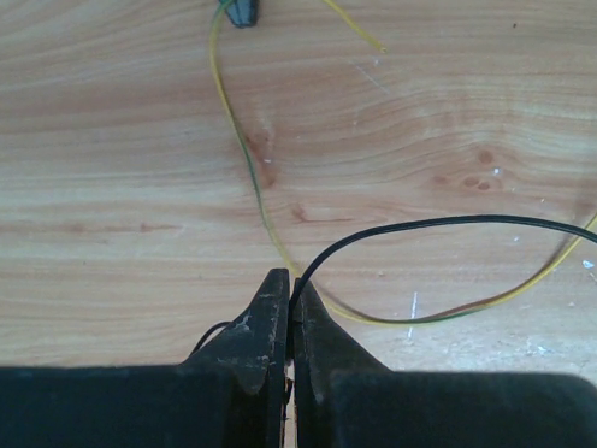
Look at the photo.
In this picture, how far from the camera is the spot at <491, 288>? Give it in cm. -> 19.5 centimetres
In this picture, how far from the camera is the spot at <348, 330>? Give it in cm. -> 21.3 centimetres
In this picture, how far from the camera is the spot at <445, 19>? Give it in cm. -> 17.4 centimetres
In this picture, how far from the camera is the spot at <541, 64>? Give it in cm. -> 17.1 centimetres
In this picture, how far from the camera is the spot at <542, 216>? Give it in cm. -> 18.4 centimetres
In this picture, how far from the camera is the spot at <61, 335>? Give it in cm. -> 25.1 centimetres
